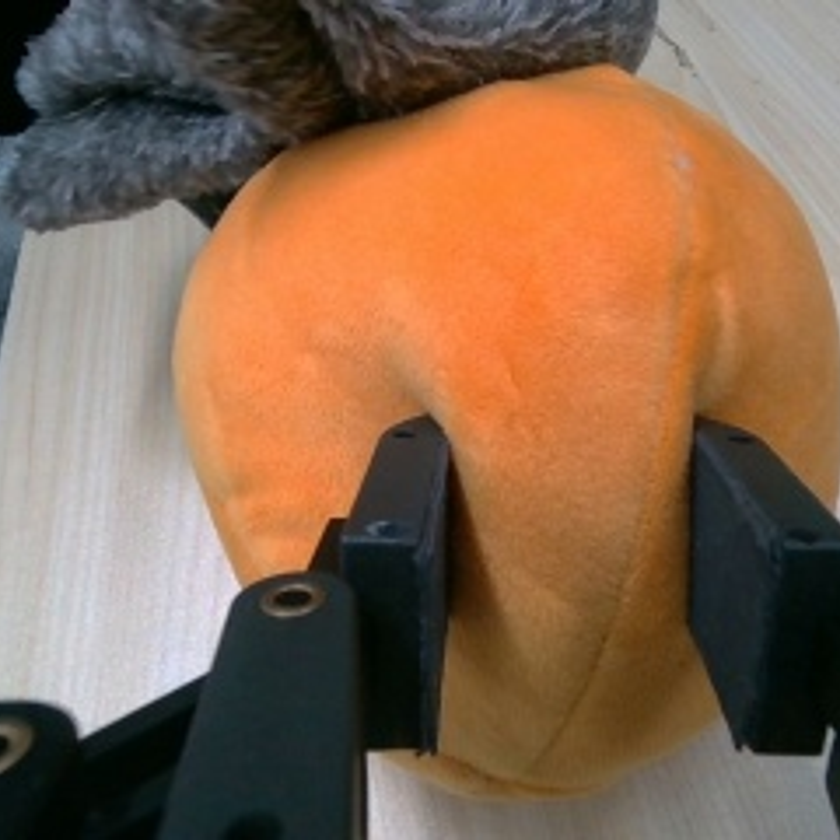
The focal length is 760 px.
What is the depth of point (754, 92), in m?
0.31
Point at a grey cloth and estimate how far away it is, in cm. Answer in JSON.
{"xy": [278, 71], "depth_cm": 12.7}
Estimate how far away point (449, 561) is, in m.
0.09
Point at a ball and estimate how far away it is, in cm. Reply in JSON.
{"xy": [502, 351], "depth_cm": 8.8}
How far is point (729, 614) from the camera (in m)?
0.08
